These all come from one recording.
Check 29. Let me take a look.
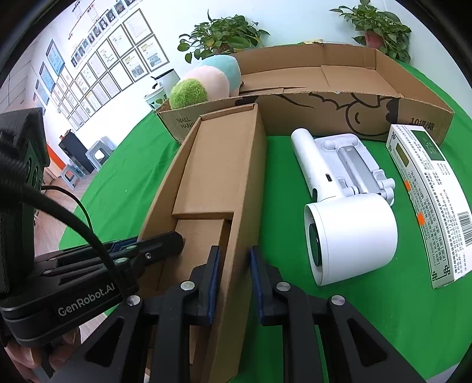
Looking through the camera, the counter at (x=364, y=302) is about 10.9 centimeters away.
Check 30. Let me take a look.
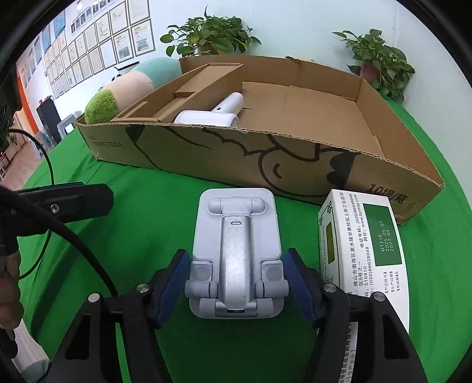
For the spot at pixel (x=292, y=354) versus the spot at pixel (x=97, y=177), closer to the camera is the spot at pixel (x=292, y=354).
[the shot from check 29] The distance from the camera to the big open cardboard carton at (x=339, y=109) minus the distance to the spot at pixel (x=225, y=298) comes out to 8.8 centimeters.
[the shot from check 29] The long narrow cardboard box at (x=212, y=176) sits 16.8 centimeters from the camera.
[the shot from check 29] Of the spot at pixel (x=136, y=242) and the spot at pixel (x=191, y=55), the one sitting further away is the spot at pixel (x=191, y=55).
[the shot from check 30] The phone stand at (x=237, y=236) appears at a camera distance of 12.5 centimeters.
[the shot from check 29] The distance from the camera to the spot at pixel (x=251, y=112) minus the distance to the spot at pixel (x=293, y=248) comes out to 3.7 centimeters.
